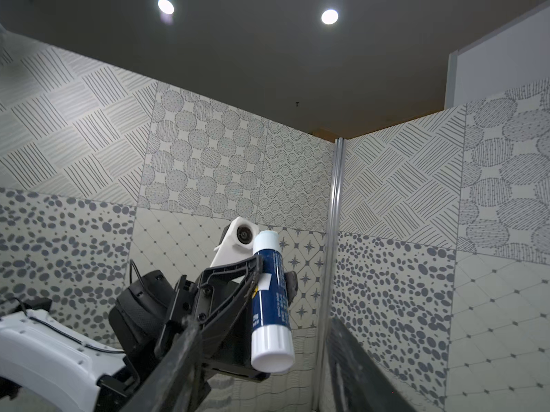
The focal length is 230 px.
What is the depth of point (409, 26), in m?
1.740
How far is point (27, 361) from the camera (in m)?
0.256
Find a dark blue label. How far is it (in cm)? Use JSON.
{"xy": [268, 302], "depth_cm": 14.6}
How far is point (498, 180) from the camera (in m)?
0.485
